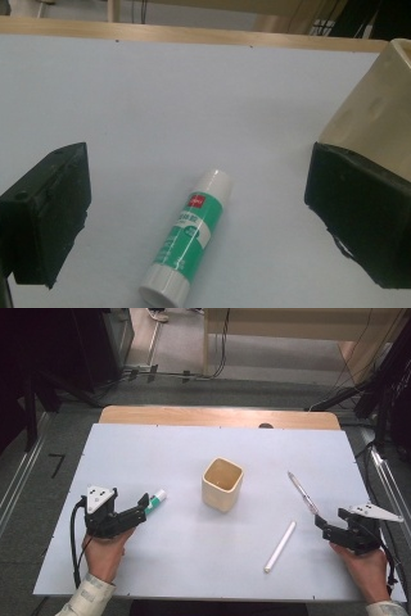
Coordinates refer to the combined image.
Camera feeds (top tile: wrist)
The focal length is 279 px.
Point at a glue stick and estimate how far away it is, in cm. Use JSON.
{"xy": [189, 234], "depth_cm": 16.4}
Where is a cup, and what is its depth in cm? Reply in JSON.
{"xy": [393, 104], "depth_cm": 18.0}
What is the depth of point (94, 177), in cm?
21.1
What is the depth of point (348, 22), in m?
1.37
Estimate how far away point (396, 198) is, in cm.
6.6
